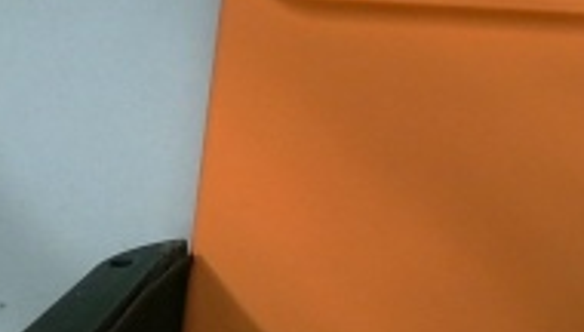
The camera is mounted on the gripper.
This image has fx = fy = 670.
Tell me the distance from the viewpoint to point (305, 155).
Point (305, 155) sits about 8.7 centimetres away.
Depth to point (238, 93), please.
The camera is 9.3 centimetres from point (238, 93).
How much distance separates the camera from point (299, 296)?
Its depth is about 8.3 centimetres.
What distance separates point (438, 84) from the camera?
Roughly 8.7 centimetres from the viewpoint.
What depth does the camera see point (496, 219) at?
The depth is 8.1 centimetres.
